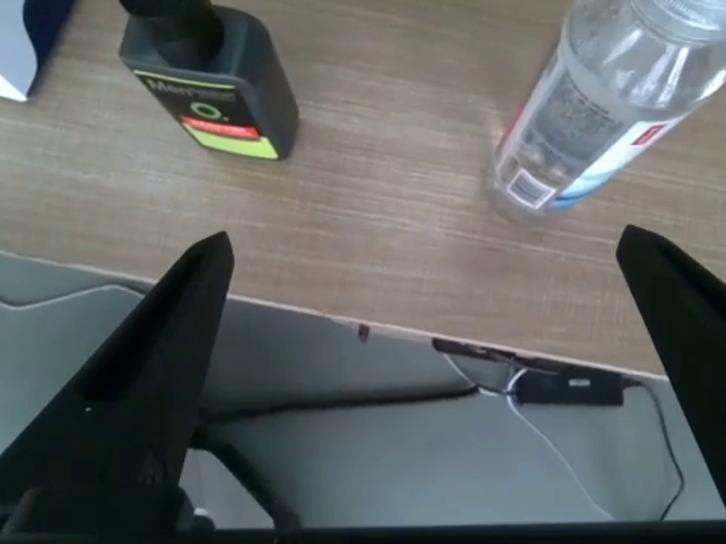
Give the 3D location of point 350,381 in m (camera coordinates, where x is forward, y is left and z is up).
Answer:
(1.016, 0.026, -0.224)

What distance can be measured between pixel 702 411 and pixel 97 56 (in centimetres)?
38.4

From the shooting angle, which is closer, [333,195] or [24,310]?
[333,195]

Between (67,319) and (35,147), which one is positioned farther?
(67,319)

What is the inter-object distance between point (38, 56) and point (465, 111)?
0.28m

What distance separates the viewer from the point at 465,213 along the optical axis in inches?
12.24

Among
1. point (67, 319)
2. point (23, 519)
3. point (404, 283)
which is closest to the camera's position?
point (23, 519)

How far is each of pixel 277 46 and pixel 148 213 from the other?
140 mm

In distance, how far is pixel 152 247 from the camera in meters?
0.32

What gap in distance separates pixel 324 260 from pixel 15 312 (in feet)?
3.23

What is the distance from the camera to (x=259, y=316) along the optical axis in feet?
3.42

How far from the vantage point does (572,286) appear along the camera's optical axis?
0.989 ft

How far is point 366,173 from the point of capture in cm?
31.7

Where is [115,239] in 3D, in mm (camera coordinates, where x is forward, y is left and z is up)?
(316, 155, 21)

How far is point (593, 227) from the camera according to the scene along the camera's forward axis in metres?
0.31

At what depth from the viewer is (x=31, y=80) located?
12.73 inches

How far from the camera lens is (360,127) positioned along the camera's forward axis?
322 mm

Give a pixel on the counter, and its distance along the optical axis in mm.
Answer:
[354,197], 315 mm

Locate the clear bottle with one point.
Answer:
(613,105)
